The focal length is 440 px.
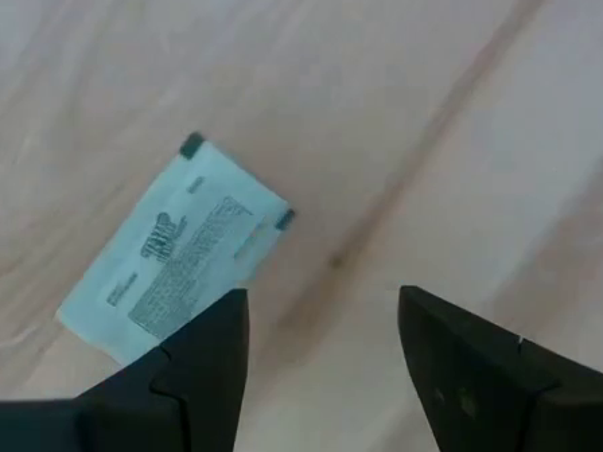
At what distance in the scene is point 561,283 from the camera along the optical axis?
4.79 inches

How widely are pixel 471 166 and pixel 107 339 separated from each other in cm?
10.2

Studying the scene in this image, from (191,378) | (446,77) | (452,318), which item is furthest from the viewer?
(446,77)

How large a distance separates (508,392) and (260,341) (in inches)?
2.46

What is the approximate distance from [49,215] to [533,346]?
0.343 ft

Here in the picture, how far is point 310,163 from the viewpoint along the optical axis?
108mm

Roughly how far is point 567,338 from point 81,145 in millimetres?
137

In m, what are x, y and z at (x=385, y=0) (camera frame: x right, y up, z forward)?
(0.020, 0.055, 0.106)

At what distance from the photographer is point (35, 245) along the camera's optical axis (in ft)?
0.331

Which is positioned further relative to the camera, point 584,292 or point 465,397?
point 584,292

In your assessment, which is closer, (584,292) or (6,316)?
(6,316)

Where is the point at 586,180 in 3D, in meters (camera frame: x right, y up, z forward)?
(0.076, 0.012, 0.119)

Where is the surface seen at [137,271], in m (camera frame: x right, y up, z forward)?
(-0.040, -0.011, 0.105)

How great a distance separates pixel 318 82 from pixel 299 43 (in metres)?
0.010

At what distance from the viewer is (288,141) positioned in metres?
0.106

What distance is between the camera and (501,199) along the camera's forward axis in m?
0.116

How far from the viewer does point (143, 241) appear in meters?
0.104

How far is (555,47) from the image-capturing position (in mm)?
113

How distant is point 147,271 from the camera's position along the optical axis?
10.5 centimetres

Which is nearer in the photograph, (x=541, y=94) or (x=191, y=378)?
(x=191, y=378)

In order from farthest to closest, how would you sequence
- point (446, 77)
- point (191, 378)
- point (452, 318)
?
1. point (446, 77)
2. point (452, 318)
3. point (191, 378)

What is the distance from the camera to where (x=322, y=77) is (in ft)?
0.347
